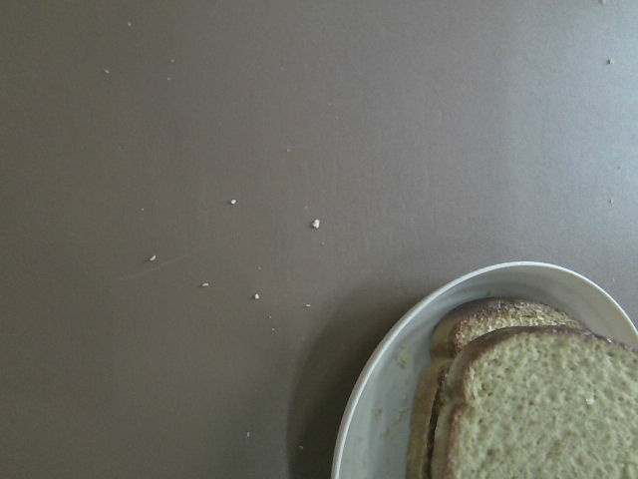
Of the two, the spot at pixel (x=66, y=240) and the spot at pixel (x=334, y=292), which is closest to the camera? Answer: the spot at pixel (x=66, y=240)
Is the spot at pixel (x=606, y=233) farther from the camera than the spot at pixel (x=197, y=240), or is it the other way around? Answer: the spot at pixel (x=606, y=233)
the spot at pixel (x=216, y=89) further than 40 centimetres from cam
Yes or no? Answer: no
For this image, determine the depth of the spot at pixel (x=375, y=281). Measure in centimeters. A rough figure will do. Answer: 23 centimetres
Q: distance between the spot at pixel (x=197, y=240) and the spot at pixel (x=375, y=281)? Measure in centimeters. A rough figure will do. Answer: 9 centimetres
what's the real distance the spot at pixel (x=606, y=233) to the spot at pixel (x=334, y=292)
Measure in centimeters. A rough figure will do. Answer: 18 centimetres
